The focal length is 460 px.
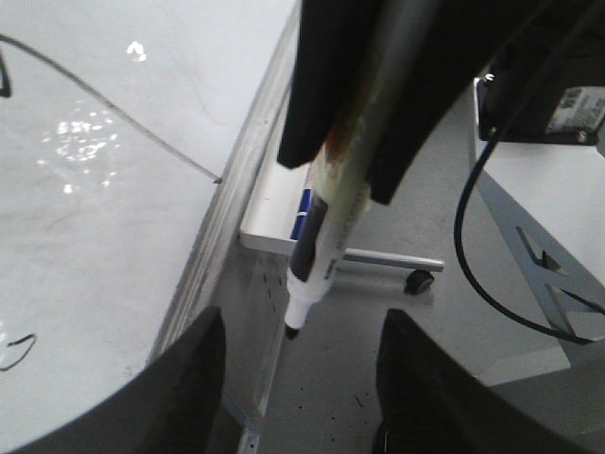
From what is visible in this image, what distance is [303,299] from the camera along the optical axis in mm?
153

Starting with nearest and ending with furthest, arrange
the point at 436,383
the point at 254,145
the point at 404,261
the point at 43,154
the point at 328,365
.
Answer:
1. the point at 436,383
2. the point at 43,154
3. the point at 254,145
4. the point at 328,365
5. the point at 404,261

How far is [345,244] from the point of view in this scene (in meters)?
0.139

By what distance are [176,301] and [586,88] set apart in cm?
35.1

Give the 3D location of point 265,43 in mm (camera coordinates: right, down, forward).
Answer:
(-28, -120, 341)

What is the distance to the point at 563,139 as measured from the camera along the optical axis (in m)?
0.416

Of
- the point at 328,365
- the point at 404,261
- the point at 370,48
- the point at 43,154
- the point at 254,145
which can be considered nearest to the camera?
the point at 370,48

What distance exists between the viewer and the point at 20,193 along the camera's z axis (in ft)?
0.638

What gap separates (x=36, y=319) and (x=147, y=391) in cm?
13.7

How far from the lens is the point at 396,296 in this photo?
3.853ft

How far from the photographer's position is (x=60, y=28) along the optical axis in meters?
0.229

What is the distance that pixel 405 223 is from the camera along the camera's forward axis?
4.297ft

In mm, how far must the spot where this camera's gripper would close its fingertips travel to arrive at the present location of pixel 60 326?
123

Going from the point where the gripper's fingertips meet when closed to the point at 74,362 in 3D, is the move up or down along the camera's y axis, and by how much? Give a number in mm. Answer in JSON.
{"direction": "down", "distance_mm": 29}

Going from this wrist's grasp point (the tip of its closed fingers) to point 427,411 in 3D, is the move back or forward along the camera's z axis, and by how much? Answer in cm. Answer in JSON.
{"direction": "back", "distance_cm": 3.3}

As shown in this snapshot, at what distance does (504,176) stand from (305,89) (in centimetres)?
35.1

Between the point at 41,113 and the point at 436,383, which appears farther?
the point at 41,113

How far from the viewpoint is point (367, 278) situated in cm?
121.0

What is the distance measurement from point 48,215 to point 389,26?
16.7cm

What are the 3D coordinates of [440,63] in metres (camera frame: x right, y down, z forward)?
(0.028, -0.030, 0.096)

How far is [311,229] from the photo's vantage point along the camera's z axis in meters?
0.138

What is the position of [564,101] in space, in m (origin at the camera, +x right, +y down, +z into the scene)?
(0.214, -0.087, 0.385)

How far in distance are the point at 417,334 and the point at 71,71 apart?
0.684 ft

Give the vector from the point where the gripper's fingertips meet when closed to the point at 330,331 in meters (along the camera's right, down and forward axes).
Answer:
(0.066, 0.266, 1.015)

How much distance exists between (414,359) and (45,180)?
0.179 m

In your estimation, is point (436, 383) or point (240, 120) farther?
point (240, 120)

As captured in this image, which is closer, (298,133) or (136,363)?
(298,133)
